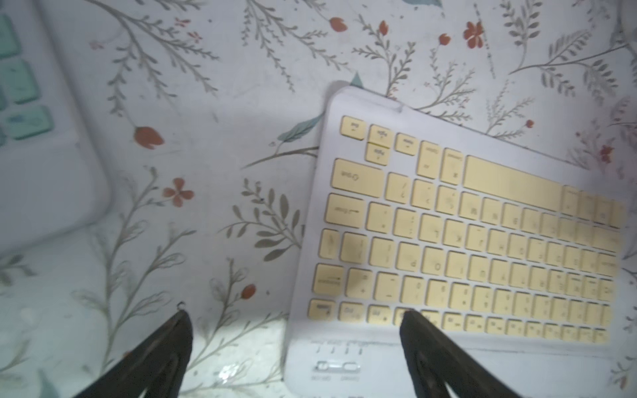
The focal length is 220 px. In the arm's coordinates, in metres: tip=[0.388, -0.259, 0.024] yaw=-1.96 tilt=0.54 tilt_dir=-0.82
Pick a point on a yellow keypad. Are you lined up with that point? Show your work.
Yellow keypad: pixel (383, 246)
Where the gripper would land: (298, 307)
Offset right in the image ≈ 0.046 m
Offset up in the image ≈ 0.025 m
Image right, in the arm's axes = (cos(yaw), sin(yaw)) = (cos(-1.96), sin(-1.96)) = (-0.379, -0.925)
Image up, in the arm's axes = (-sin(yaw), cos(yaw)) = (0.925, -0.379)
Move = offset right × image right + offset up × image up = 0.046 × (-0.379, -0.925) + 0.025 × (0.925, -0.379) = (0.006, -0.052) m
Goal = tip + move = (0.388, -0.259) + (0.006, -0.052) = (0.394, -0.311) m
Distance to move = √(0.006² + (-0.052)²) = 0.052 m
Lined up (within 0.02 m)? 0.052 ≥ 0.02, so no
